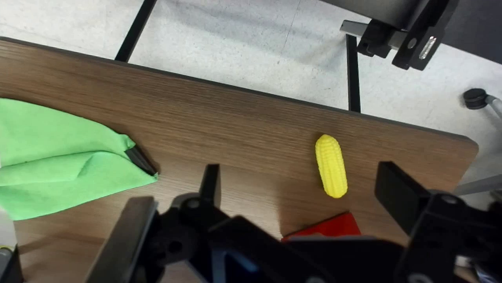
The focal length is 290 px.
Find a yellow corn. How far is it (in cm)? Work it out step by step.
Pixel: (328, 150)
Edge pixels: (319, 168), (343, 163)
Size in the image = √((343 - 319)² + (168 - 163)²) = 25 px
True size ≈ 3.2 cm
Distance from the camera = focal length × true size / size in the image = 290 × 3.2 / 25 = 37.1 cm
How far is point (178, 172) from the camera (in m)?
0.414
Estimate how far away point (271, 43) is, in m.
1.076
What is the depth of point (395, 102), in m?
1.121
